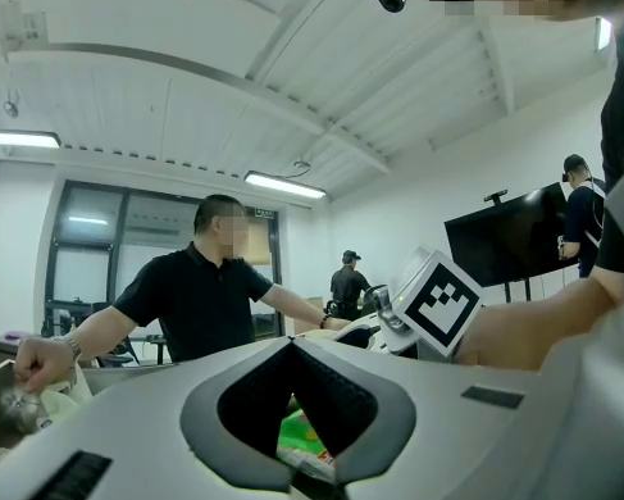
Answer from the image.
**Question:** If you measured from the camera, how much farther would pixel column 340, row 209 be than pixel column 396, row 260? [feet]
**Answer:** 3.0 feet

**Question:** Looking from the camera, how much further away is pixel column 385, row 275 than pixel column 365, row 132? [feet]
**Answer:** 2.5 feet

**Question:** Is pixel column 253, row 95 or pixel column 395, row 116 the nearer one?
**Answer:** pixel column 253, row 95

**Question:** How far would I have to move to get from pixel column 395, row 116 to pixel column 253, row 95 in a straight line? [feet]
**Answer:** 5.4 feet

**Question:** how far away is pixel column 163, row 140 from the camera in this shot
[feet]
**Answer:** 5.7 feet

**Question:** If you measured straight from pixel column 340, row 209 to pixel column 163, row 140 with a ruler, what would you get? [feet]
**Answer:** 10.3 feet

